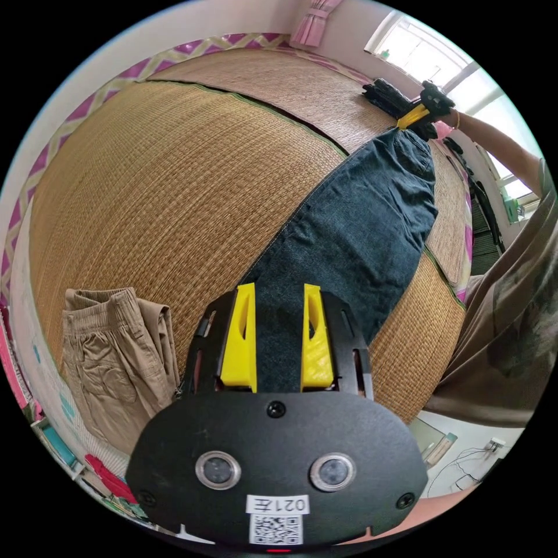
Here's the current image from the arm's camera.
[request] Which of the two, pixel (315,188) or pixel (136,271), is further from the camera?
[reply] pixel (315,188)
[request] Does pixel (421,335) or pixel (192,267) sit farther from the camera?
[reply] pixel (421,335)
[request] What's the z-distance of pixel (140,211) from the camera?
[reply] about 20.5 cm
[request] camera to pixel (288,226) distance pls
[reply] about 23.4 cm
